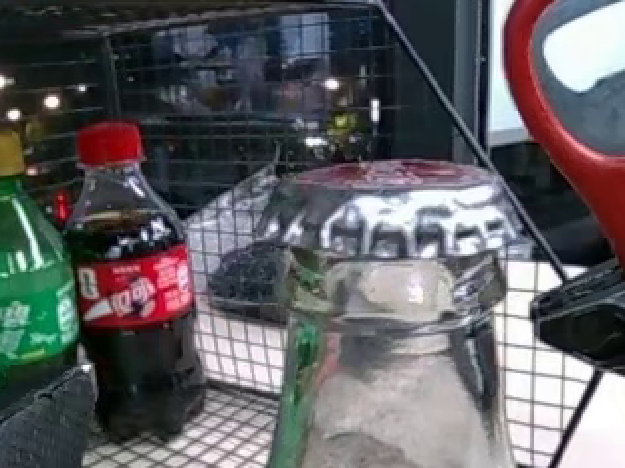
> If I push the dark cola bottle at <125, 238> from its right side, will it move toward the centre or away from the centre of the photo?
away from the centre
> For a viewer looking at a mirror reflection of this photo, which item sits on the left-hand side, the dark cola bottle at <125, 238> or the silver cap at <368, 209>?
the silver cap
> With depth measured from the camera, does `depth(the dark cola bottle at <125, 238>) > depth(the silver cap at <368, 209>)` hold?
yes
